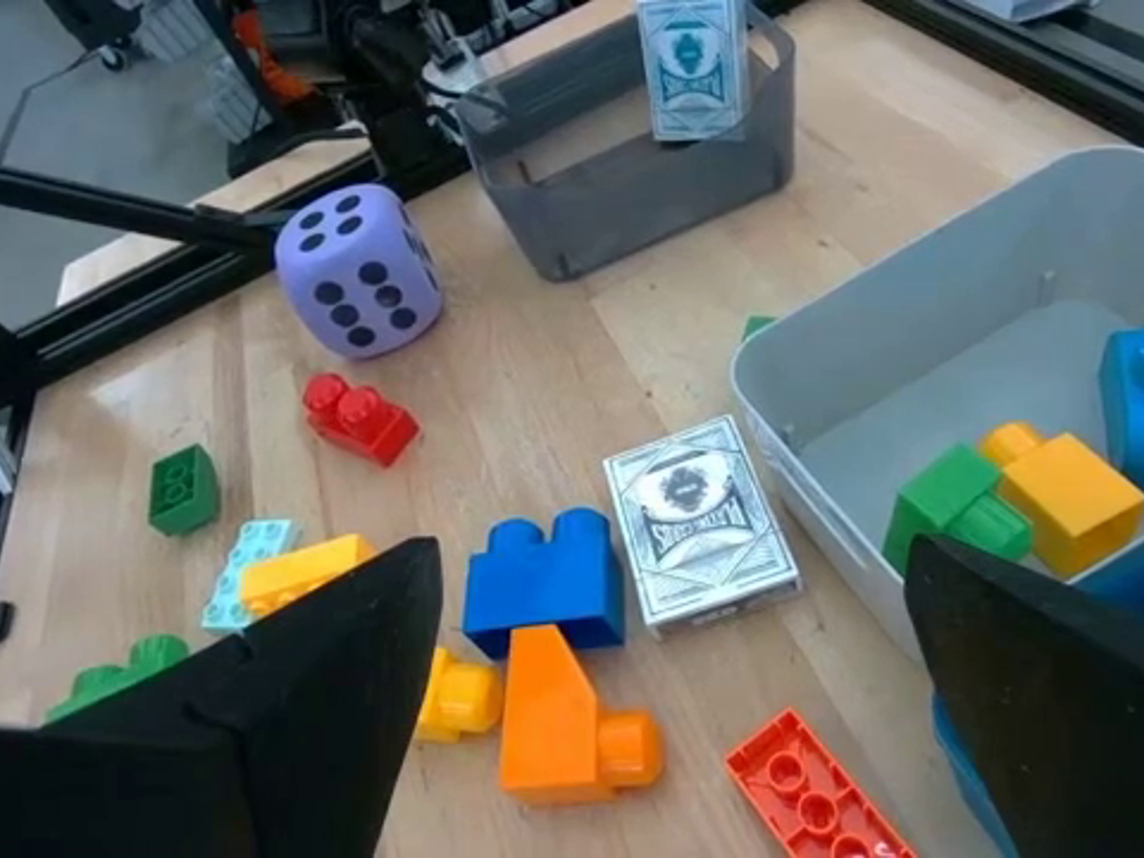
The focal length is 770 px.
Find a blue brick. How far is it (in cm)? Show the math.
Position in the image: (542, 582)
Edges: (468, 592), (621, 573)
Size in pixels = sqrt((621 - 468)**2 + (592 - 573)**2) = 154 px
Physical size ~ 6.7 cm
Distance = focal length * physical size / size in pixels = 770 * 6.7 / 154 = 33.5 cm
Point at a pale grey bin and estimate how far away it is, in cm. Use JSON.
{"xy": [944, 346], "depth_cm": 35.9}
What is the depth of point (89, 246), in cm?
255.1
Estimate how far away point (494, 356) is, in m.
0.471
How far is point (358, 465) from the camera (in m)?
0.449
